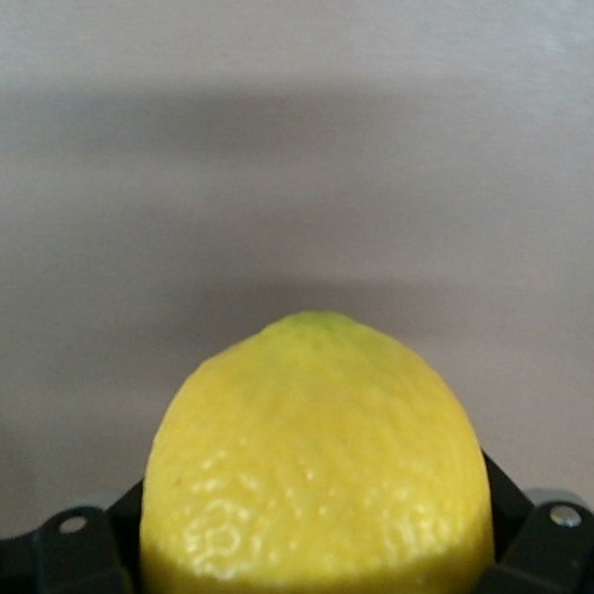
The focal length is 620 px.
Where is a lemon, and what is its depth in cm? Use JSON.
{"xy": [315, 467], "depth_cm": 10.0}
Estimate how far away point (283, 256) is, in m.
0.286
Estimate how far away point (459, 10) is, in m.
0.257
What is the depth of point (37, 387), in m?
0.309
